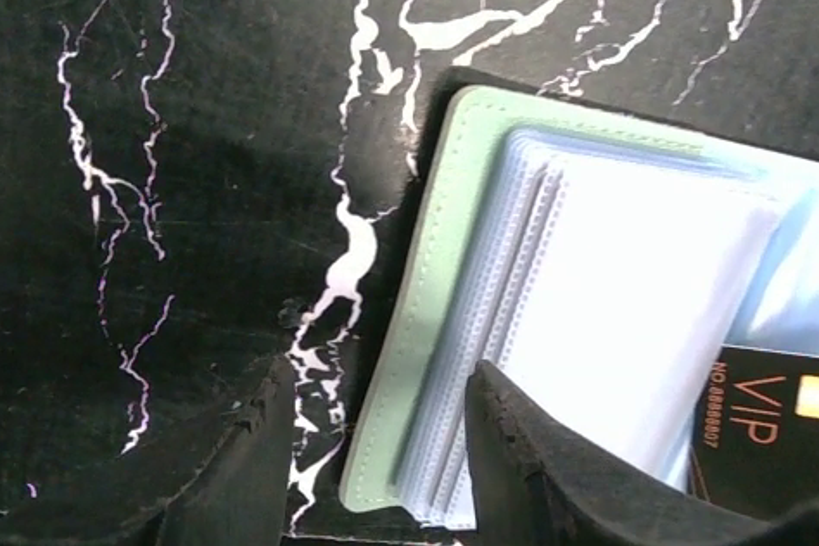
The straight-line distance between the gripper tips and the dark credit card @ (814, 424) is 4.1 in.
